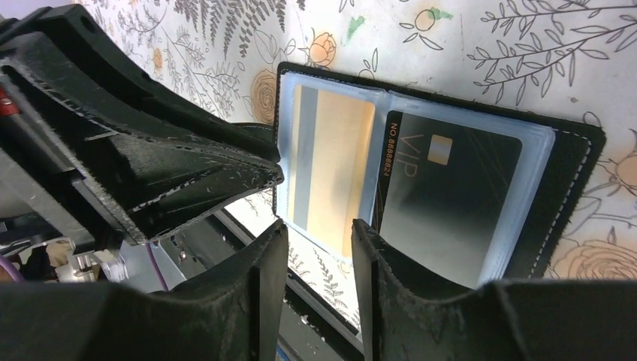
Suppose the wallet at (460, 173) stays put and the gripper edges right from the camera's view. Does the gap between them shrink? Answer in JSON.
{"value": "yes"}

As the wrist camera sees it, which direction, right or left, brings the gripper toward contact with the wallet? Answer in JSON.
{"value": "right"}

